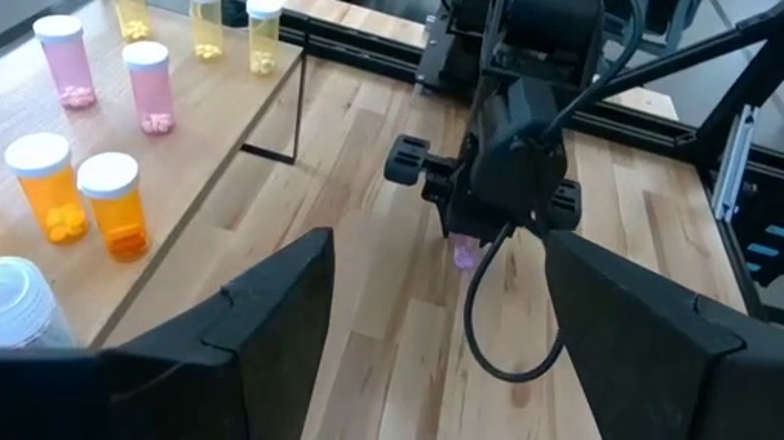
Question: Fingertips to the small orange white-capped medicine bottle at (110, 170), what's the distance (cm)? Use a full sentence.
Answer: From the fingertips, the distance to the small orange white-capped medicine bottle at (110, 170) comes to 20.9 centimeters.

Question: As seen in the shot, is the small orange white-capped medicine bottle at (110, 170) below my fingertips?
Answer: No.

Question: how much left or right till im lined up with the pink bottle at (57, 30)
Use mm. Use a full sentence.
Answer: The arm's lateral step to align the jaws with the pink bottle at (57, 30) is 236 millimeters left.

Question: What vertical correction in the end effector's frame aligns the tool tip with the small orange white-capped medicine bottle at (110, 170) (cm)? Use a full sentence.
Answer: The gripper's vertical error to the small orange white-capped medicine bottle at (110, 170), expressed in its own frame, is 3.0 centimeters down.

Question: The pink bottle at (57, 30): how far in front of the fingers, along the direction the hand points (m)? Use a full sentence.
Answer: In the pointing direction, the distance still to close between the jaws and the pink bottle at (57, 30) is 0.234 meters.

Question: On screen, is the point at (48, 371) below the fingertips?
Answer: Yes.

